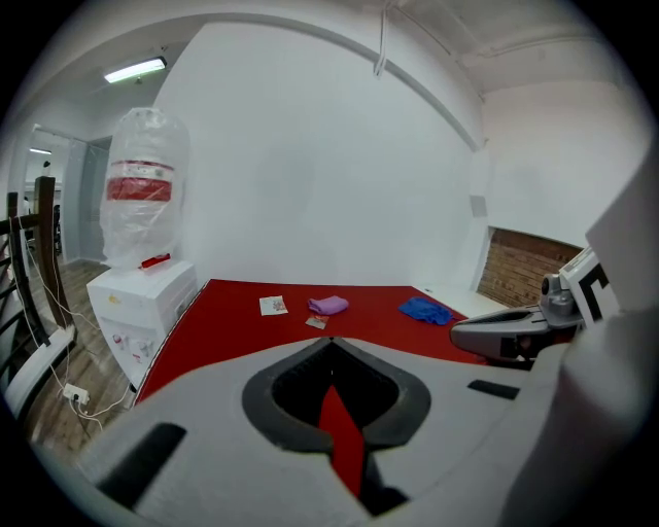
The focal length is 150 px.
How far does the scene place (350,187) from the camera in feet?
2.234

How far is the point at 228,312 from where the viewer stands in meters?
0.419

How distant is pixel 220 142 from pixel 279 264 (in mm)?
566

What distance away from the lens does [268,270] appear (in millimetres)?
658

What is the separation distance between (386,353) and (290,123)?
0.792 m

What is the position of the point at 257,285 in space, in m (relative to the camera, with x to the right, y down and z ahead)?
(-0.309, 0.097, 0.625)

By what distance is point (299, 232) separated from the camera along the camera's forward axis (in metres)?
0.660

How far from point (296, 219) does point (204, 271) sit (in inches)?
17.96

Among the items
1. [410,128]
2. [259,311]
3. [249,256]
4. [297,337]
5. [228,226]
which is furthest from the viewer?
[410,128]

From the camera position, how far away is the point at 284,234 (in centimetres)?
64.0

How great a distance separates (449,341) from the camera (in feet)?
1.492

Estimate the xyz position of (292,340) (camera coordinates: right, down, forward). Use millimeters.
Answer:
(-99, 204, 380)

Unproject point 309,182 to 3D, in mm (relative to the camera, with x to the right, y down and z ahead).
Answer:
(-89, -342, 614)

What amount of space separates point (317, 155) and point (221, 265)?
2.032ft

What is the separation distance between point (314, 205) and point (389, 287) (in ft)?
2.105

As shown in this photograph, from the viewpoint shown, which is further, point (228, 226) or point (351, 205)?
point (351, 205)

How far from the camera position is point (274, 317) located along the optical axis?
1.490 ft

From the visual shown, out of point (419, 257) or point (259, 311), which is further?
point (419, 257)

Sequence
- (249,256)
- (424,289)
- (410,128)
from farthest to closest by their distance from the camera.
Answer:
(424,289)
(410,128)
(249,256)

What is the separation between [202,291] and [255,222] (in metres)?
0.339

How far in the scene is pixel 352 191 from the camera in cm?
69.0

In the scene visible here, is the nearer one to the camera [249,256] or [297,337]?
[297,337]

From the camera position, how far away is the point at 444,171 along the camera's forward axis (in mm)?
864
